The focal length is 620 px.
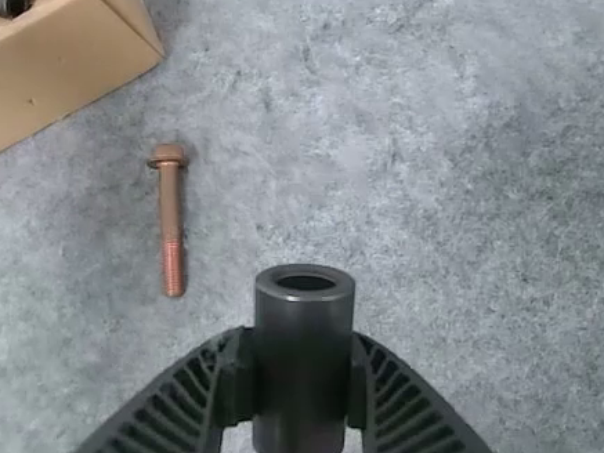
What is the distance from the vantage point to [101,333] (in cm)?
31.3

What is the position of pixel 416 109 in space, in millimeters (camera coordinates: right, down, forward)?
(54, -55, 294)

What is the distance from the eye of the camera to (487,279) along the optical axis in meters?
0.268

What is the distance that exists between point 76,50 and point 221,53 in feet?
0.230

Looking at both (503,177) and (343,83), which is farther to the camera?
(343,83)

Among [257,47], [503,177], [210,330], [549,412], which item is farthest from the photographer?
[257,47]

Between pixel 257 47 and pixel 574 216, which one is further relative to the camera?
pixel 257 47

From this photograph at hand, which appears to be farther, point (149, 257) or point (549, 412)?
point (149, 257)

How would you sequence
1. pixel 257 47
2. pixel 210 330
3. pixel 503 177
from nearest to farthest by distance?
pixel 503 177
pixel 210 330
pixel 257 47

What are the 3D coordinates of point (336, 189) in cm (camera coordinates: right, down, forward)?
(1.6, -1.7, 29.7)

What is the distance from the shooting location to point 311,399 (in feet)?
0.409

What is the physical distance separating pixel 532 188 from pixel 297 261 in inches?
4.39

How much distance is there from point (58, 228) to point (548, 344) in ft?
0.810

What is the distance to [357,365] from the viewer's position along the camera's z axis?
0.124m

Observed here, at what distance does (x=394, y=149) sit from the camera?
0.962ft

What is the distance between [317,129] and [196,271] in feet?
0.299

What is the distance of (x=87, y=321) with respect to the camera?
1.039 feet

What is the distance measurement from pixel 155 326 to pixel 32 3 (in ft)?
0.673

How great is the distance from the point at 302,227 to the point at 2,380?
172mm

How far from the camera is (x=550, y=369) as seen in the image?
0.829 feet

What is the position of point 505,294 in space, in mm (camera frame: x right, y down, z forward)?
(88, 30, 265)

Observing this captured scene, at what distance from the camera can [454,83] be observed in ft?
0.960

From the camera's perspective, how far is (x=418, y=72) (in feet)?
0.980
